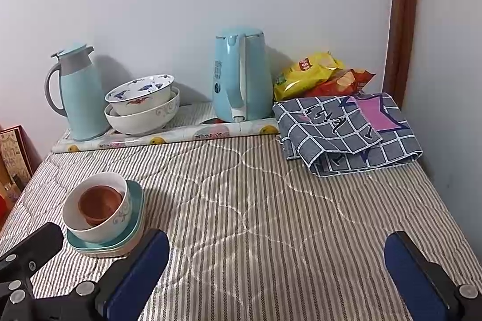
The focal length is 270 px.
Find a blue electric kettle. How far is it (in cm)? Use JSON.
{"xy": [243, 95], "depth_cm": 57.1}
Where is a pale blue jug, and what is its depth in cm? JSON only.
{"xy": [80, 83], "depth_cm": 52.4}
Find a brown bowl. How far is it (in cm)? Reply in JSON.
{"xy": [100, 201], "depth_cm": 35.7}
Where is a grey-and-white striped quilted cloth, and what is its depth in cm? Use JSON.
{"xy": [275, 305], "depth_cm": 29.9}
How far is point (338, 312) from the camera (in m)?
0.288
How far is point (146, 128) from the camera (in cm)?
55.9
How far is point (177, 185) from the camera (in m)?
0.471
